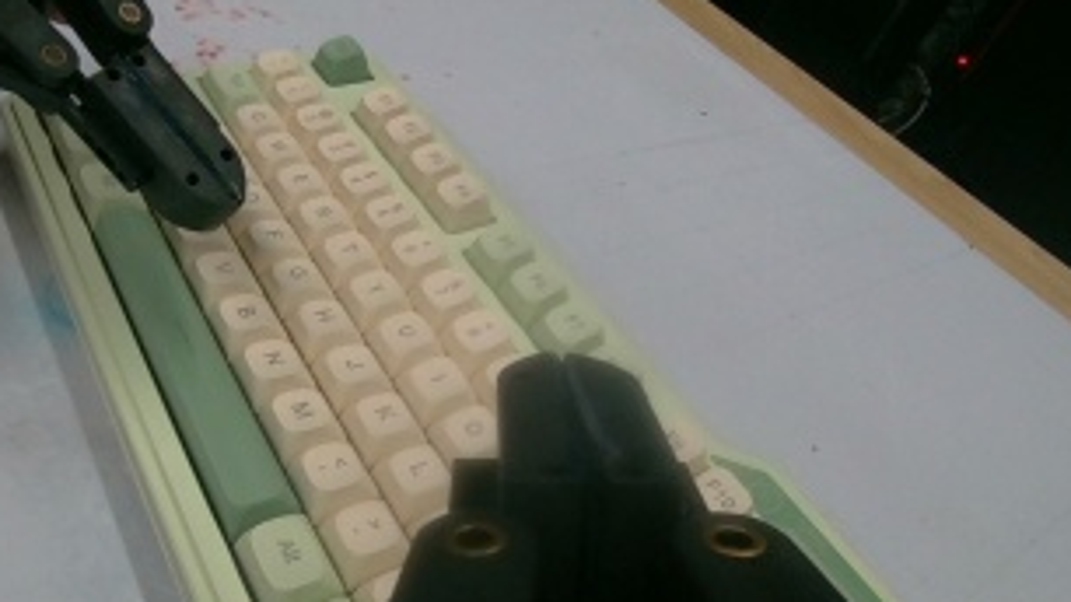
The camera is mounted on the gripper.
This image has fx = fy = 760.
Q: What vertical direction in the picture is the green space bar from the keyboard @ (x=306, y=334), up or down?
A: Down
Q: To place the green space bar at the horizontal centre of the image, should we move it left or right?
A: Right
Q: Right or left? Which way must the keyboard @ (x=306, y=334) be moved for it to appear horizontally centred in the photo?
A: Right
